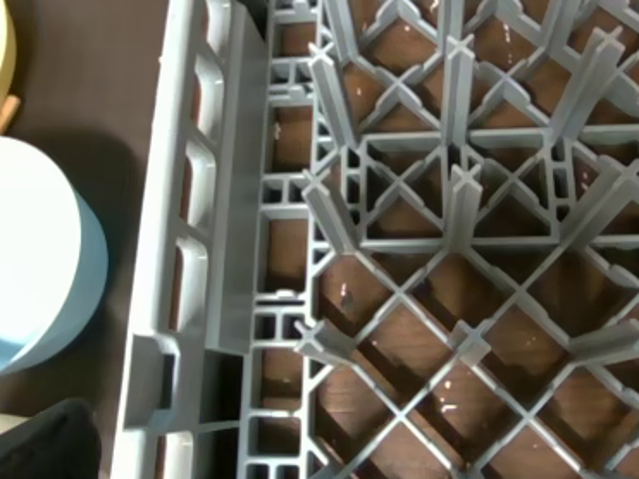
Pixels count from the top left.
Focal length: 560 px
1. How far away does the surface at (393,121) sit from the point where this was shot?
A) 21.8 inches
B) 5.9 inches
C) 41.9 inches
D) 11.4 inches
D)
2. Estimate how far from the lens the surface at (422,355) is.
A) 5.9 inches
B) 10.3 inches
B)
3. For this image, determine the depth of the surface at (81,73).
A) 13.6 inches
B) 26.6 inches
C) 37.3 inches
D) 19.0 inches
A)
4. Give the depth of the surface at (128,342) relative to the camera.
A) 7.3 inches
B) 4.3 inches
A)
